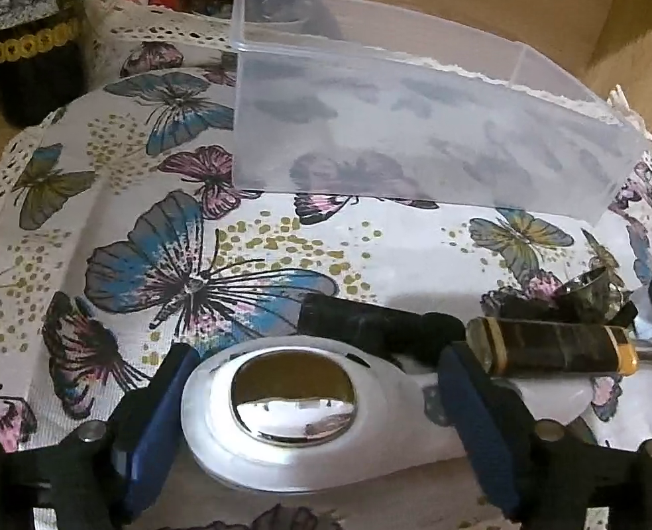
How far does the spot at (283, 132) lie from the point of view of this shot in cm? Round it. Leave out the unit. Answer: 17
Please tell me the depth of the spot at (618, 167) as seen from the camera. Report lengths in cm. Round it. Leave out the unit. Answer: 21
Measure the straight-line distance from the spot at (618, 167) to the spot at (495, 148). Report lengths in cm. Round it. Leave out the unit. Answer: 11
